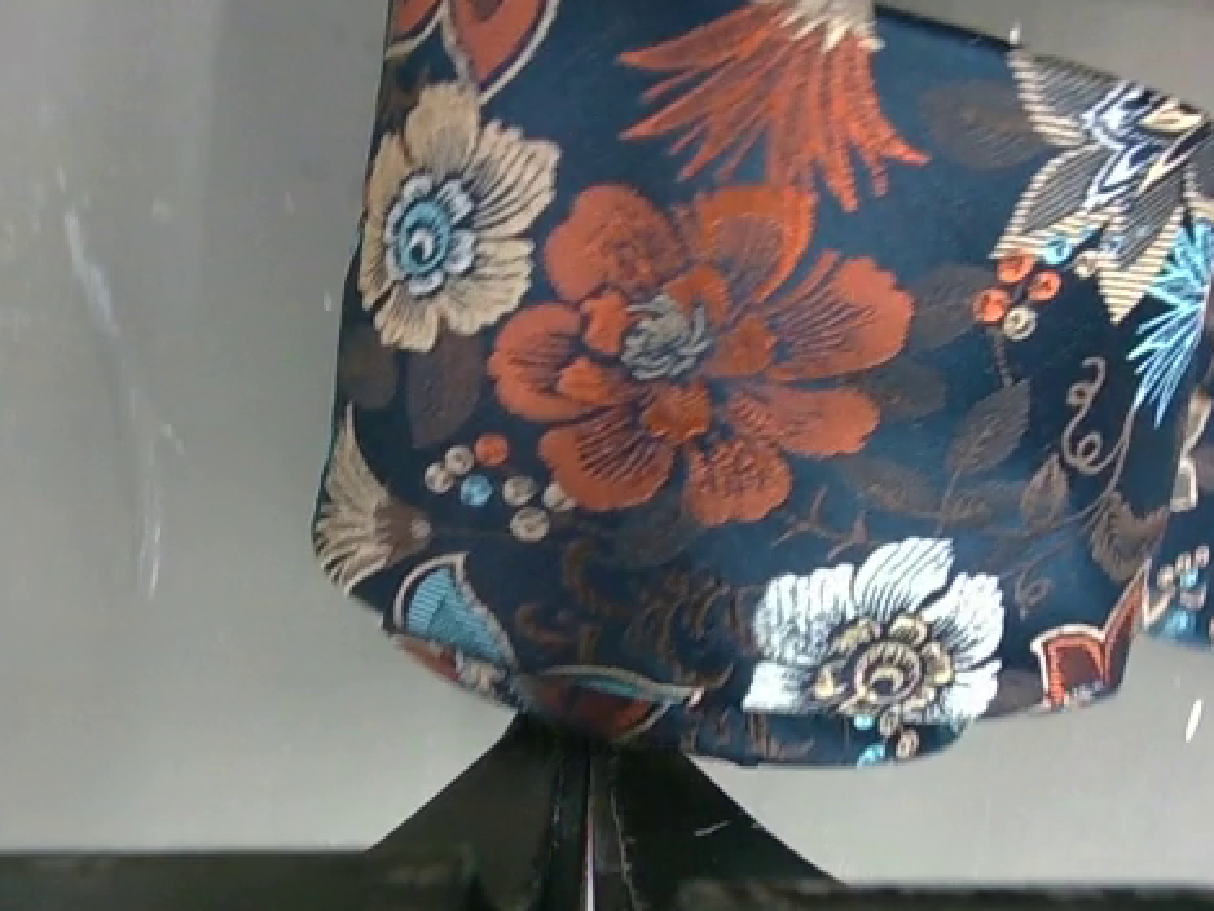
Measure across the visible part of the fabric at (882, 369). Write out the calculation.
True size ≈ 6.7 cm
Edges: (826, 761), (932, 23)
Apparent size = √((932 − 826)² + (761 − 23)²) = 746 px
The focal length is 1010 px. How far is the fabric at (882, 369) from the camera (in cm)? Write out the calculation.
Depth = focal length × true size ÷ apparent size = 1010 × 6.7 ÷ 746 = 9.1 cm
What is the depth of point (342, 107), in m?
0.124
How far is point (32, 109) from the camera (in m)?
0.115
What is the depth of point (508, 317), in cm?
9.0
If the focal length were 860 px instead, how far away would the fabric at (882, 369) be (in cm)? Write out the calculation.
Depth = focal length × true size ÷ apparent size = 860 × 6.7 ÷ 746 = 7.7 cm
